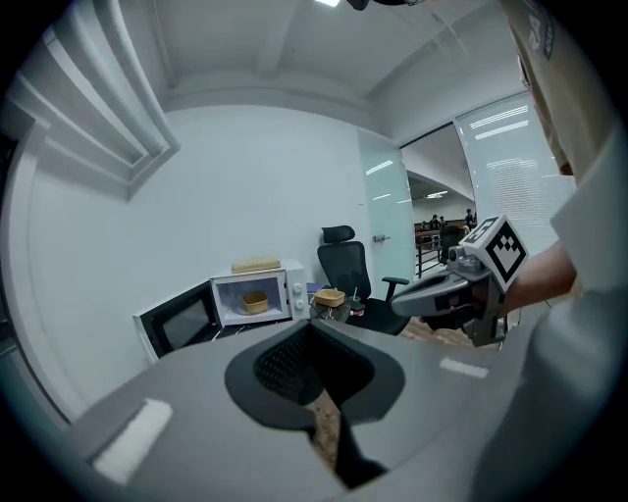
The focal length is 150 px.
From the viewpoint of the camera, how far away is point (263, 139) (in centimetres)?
114.0

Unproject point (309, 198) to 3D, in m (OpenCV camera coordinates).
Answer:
(-0.032, -0.481, 1.337)

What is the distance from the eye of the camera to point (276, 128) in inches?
46.54

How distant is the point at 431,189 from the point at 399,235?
10.678 ft

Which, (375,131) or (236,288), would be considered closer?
(236,288)

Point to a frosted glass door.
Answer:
(382, 231)

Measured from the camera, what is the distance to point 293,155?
1263 mm

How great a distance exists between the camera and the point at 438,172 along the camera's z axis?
284.4 centimetres

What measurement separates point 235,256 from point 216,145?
979mm

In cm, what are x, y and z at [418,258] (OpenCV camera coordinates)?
(221.5, 17.6, 273.3)

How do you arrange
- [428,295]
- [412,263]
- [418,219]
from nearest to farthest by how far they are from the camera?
[428,295]
[412,263]
[418,219]

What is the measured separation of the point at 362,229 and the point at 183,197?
1.717 meters

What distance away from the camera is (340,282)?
123.4 centimetres

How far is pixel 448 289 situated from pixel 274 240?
119.0cm

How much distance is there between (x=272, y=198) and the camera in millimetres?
1197

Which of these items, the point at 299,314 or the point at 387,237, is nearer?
the point at 299,314

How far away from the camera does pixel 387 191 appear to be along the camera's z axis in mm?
1756

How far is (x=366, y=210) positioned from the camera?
1617 millimetres
